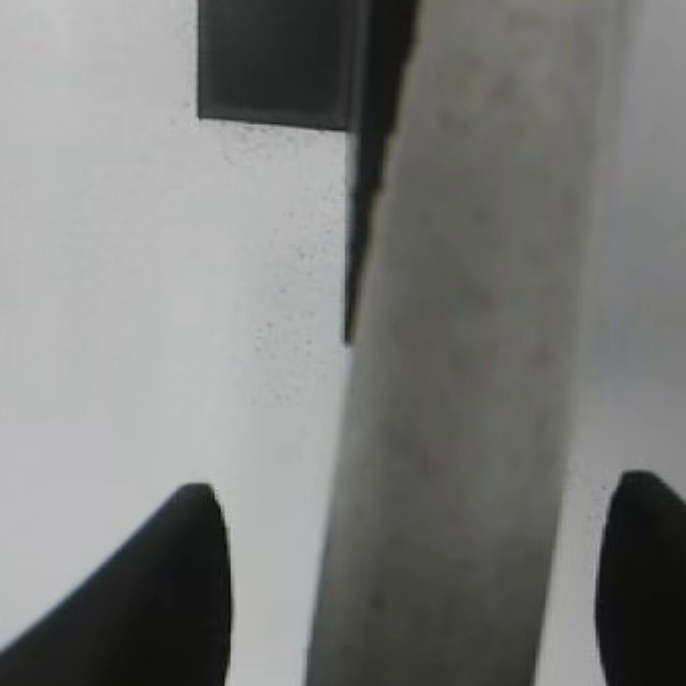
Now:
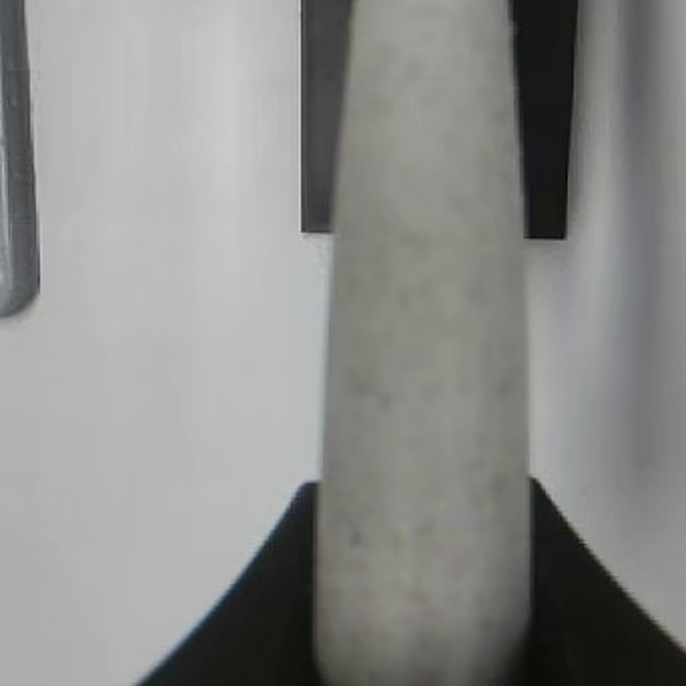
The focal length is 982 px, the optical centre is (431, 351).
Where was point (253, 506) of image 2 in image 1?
[129, 480]
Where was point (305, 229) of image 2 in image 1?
[204, 114]
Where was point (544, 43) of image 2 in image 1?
out of view
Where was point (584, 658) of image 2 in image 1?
on the gripper
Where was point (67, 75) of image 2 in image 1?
out of view
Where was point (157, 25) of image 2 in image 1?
out of view
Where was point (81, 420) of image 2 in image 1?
out of view
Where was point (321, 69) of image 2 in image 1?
out of view
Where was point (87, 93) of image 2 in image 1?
out of view
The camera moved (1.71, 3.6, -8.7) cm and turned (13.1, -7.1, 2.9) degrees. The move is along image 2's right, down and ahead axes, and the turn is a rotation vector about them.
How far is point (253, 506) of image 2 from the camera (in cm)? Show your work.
In image 1: (129, 480)
Lens distortion: small
Corrected for the turn = (129, 480) rotated by (-13.1, 7.1, -2.9) degrees = (257, 725)
Shift in y = 725 − 506 = 219 px
Pixels from centre = 725 − 351 = 374 px
Depth = (focal length × move down − pixels from centre × move ahead) / shift = (982 × 3.6 − 374 × (-8.7)) / 219 = (3535.2 − (-3253.8)) / 219 = 6789 / 219 = 31.0 cm
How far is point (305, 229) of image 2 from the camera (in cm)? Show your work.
In image 1: (204, 114)
Lens distortion: small
Corrected for the turn = (204, 114) rotated by (-13.1, 7.1, -2.9) degrees = (328, 354)
Shift in y = 354 − 229 = 125 px
Pixels from centre = 354 − 351 = 3 px
Depth = (focal length × move down − pixels from centre × move ahead) / shift = (982 × 3.6 − 3 × (-8.7)) / 125 = (3535.2 − (-26.1)) / 125 = 3561.3 / 125 = 28.5 cm
